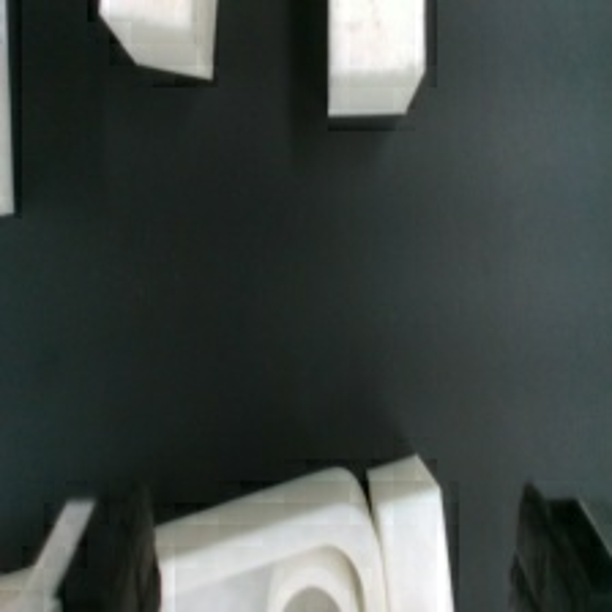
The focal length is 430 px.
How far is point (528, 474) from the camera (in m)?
0.169
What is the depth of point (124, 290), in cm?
17.2
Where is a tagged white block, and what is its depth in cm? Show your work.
Location: (378, 47)
Edges: (329, 58), (424, 58)
Apparent size = 424 - 329 = 95 px
Actual size ~ 3.1 cm
Distance = focal length * actual size / apparent size = 430 * 3.1 / 95 = 14.0 cm
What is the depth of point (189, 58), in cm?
15.9
